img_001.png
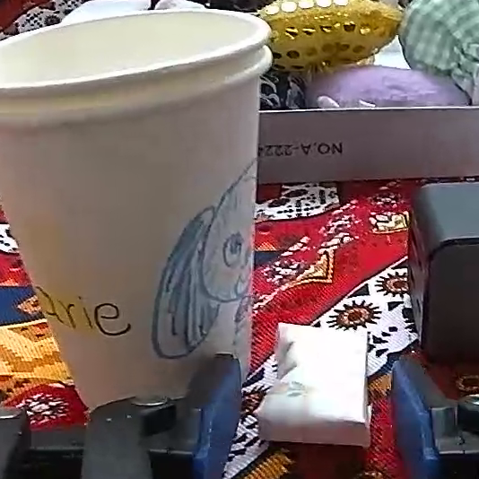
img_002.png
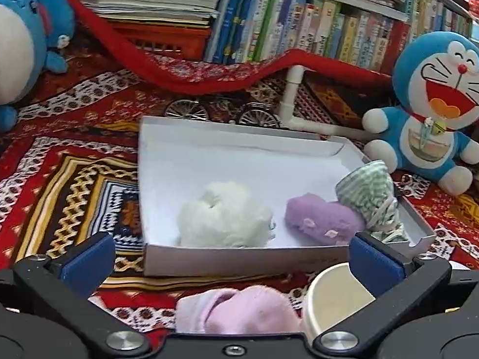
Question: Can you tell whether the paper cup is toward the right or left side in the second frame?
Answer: Right

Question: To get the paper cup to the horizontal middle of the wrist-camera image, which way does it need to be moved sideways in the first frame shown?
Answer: Right

